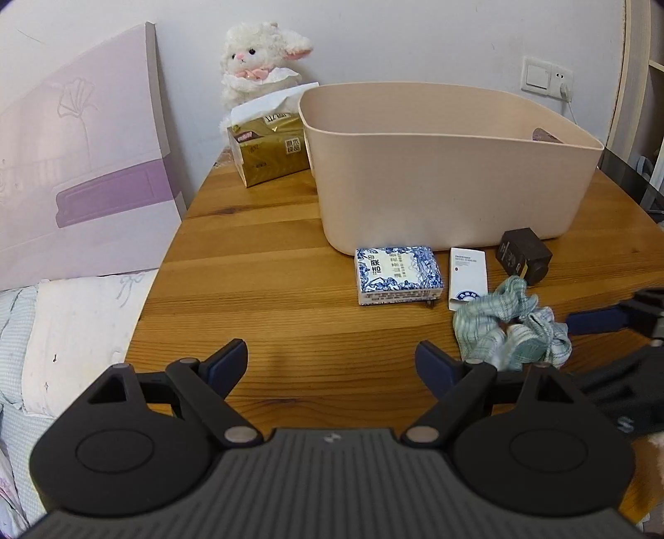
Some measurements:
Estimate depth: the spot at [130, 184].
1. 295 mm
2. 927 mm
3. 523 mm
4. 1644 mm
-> 3.
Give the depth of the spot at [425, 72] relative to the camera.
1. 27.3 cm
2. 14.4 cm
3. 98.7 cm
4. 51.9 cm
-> 4.
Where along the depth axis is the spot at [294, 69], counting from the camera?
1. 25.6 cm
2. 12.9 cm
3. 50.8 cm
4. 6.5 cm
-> 3.
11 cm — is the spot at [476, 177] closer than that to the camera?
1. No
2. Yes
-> 1.
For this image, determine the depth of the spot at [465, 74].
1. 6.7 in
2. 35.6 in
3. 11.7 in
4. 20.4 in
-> 4.
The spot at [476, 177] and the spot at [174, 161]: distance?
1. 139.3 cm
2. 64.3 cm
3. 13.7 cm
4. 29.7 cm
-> 2.
